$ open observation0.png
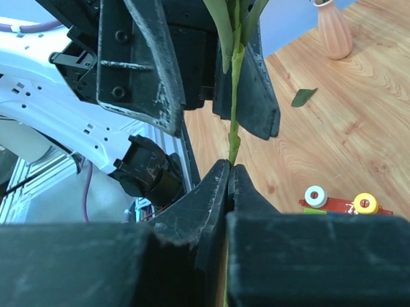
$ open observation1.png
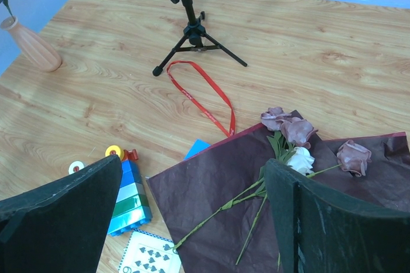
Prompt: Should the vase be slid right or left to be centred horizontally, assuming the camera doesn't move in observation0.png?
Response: Left.

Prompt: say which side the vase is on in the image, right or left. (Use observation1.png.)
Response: Left.

